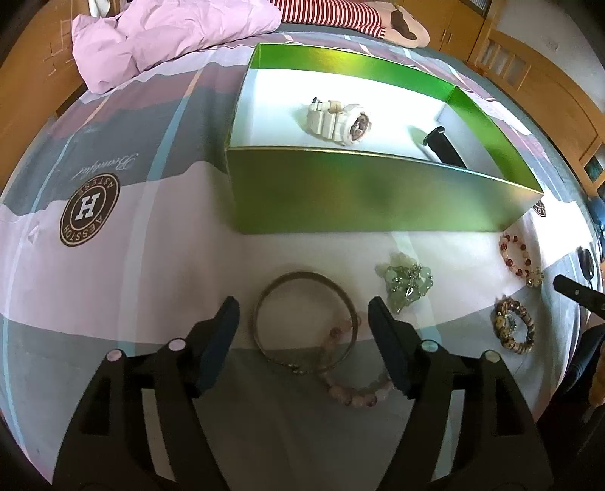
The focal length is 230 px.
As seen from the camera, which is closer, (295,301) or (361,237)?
(295,301)

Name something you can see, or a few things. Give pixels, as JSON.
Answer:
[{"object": "metal bangle", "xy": [305, 327]}]

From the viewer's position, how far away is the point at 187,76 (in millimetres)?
279

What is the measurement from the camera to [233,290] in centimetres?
13.5

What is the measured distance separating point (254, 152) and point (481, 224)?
205mm

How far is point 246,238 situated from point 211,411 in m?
0.113

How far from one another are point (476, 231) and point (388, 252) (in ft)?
0.371

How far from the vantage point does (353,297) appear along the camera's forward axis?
0.142 m

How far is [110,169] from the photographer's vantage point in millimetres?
170

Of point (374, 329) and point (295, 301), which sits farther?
point (295, 301)

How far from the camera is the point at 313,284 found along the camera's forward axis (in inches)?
5.64

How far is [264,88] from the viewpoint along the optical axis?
233mm

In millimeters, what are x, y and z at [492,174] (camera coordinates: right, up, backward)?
(226, 78, -201)

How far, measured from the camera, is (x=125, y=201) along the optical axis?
0.155 metres

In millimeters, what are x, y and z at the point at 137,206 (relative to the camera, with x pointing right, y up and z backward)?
(-135, 28, -154)

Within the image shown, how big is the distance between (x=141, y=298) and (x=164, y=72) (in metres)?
0.415

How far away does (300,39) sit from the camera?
0.437 metres

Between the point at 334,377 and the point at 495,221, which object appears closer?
the point at 334,377
